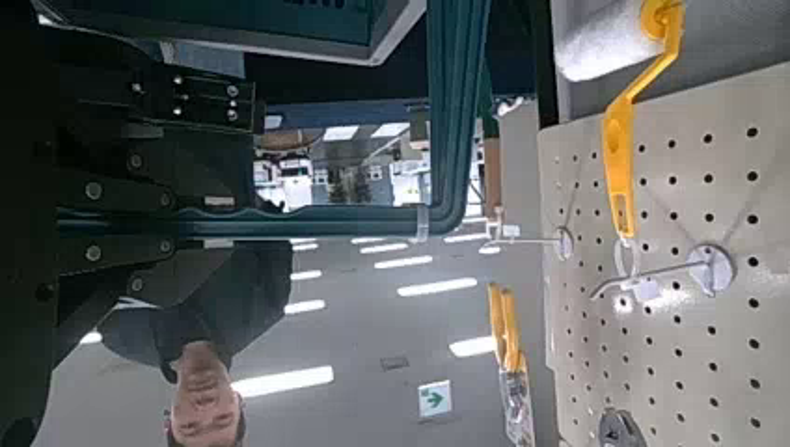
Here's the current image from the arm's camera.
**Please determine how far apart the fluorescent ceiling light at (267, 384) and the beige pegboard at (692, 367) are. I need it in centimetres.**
roughly 368.1 cm

